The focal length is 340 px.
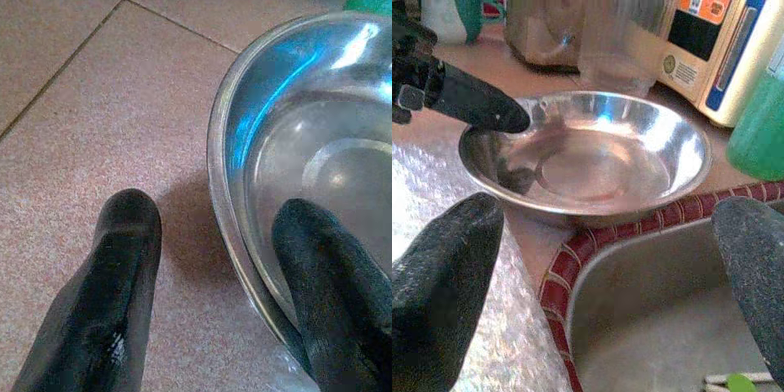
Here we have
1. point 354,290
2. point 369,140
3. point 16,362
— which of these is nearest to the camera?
point 354,290

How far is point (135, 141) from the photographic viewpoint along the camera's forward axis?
0.139m

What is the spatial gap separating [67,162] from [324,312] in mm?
100

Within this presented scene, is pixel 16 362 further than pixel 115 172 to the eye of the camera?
No

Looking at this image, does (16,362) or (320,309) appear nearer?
(320,309)

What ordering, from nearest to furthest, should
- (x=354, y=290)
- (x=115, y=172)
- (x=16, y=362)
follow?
(x=354, y=290)
(x=16, y=362)
(x=115, y=172)

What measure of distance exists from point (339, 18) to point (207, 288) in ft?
0.419

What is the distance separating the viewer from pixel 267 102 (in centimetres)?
15.1

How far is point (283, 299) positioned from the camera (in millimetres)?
95

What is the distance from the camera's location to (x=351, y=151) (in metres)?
0.160

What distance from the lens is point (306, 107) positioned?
0.528ft

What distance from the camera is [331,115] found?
163mm

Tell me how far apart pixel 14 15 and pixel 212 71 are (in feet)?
0.308

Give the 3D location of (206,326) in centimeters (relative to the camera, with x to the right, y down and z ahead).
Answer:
(0.4, 4.3, 11.1)

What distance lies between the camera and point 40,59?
0.475 feet

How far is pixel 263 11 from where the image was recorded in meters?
0.208

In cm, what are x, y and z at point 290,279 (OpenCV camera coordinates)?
(2.6, 2.3, 9.3)

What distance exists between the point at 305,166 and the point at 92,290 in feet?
0.380

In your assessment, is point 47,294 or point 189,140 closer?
point 47,294

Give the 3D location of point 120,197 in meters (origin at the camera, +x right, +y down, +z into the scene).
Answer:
(-0.021, 0.001, 0.097)

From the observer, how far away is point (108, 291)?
61 mm

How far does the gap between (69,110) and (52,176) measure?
0.104 ft
